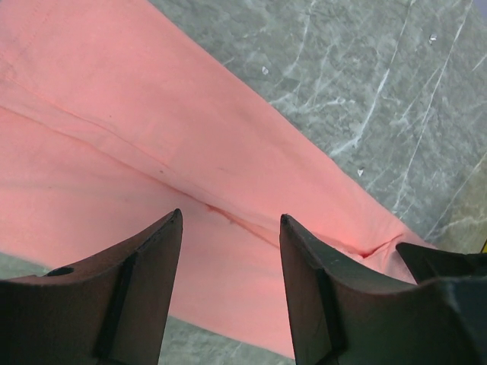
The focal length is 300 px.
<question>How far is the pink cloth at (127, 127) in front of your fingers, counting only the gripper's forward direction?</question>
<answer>About 10.5 cm along the axis.</answer>
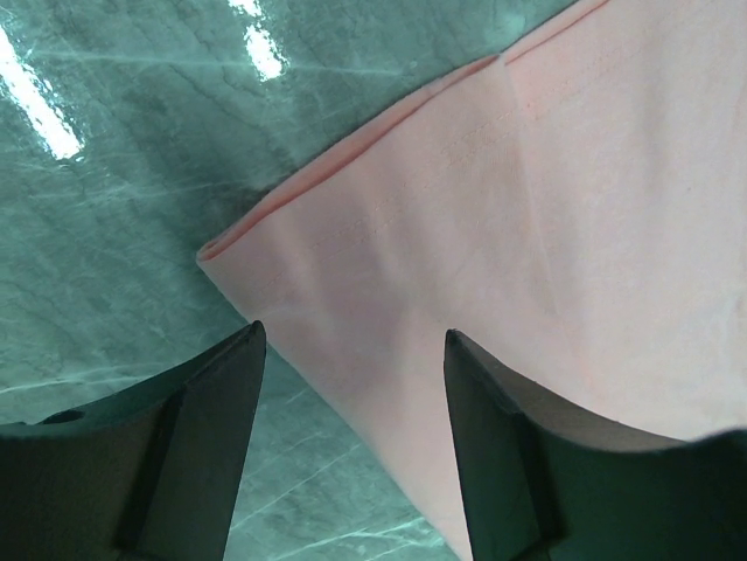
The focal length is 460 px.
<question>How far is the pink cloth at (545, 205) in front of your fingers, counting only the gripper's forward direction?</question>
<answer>About 6.7 cm along the axis.</answer>
